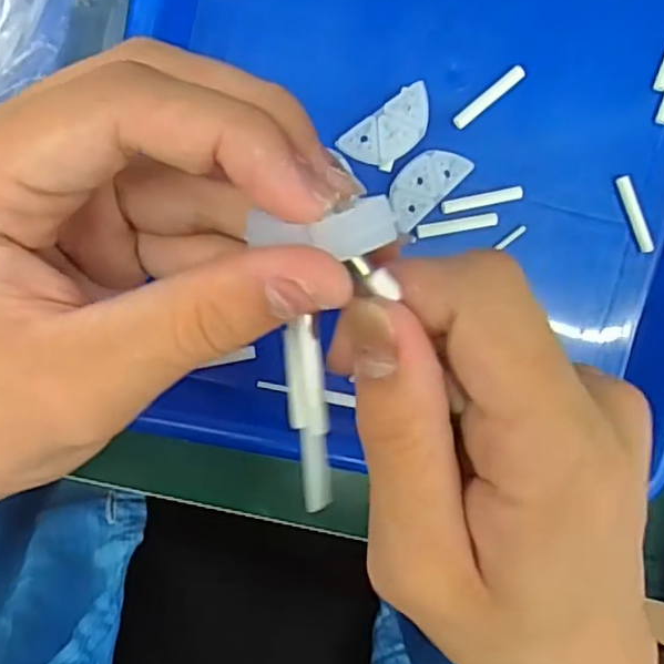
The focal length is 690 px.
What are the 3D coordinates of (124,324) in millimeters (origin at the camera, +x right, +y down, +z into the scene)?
(-42, -2, 139)

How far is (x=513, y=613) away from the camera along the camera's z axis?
0.511ft

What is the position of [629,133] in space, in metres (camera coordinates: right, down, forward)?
(0.124, -0.083, 0.296)

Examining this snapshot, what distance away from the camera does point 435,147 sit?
286 millimetres

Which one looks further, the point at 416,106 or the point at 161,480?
the point at 161,480

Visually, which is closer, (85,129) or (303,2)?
(85,129)

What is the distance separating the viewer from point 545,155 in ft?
0.959

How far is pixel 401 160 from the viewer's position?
0.284 m

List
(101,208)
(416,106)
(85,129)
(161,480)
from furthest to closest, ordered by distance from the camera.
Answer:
(161,480) > (416,106) > (101,208) > (85,129)

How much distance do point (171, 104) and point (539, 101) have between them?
201 millimetres

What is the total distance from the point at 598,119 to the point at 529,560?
21.1cm

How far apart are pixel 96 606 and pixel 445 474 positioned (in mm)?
132

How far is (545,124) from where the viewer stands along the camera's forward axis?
0.290 meters

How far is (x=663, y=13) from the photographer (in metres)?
0.289

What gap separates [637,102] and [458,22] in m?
0.082

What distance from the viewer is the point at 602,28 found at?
289 mm

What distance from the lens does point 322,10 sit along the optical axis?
0.279 m

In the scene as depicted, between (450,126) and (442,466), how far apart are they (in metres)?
0.178

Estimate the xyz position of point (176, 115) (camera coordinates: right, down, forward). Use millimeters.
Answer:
(-29, -41, 131)

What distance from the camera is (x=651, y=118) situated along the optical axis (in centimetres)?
29.5

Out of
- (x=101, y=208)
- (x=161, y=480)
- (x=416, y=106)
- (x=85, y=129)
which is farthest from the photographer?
(x=161, y=480)

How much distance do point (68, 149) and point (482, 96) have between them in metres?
0.199

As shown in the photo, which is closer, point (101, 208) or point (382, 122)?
point (101, 208)
